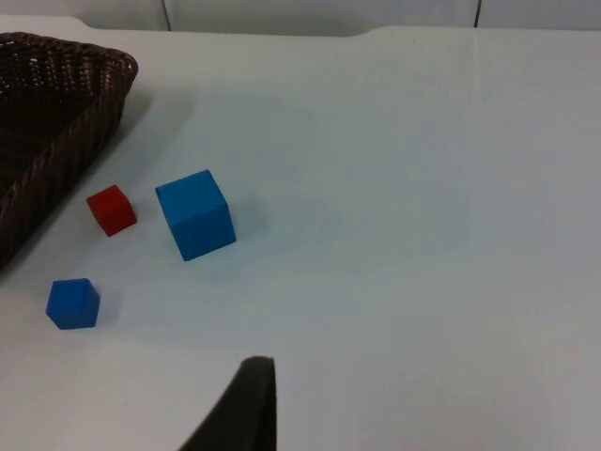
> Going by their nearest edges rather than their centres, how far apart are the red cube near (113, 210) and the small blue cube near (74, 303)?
6.9 centimeters.
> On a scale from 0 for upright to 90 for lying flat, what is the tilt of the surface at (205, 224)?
1 degree.
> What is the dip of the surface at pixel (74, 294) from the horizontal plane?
3 degrees.
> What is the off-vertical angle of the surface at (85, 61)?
21 degrees.
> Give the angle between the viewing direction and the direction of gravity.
42 degrees.
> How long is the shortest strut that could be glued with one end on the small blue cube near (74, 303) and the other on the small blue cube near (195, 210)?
7.2 centimeters.
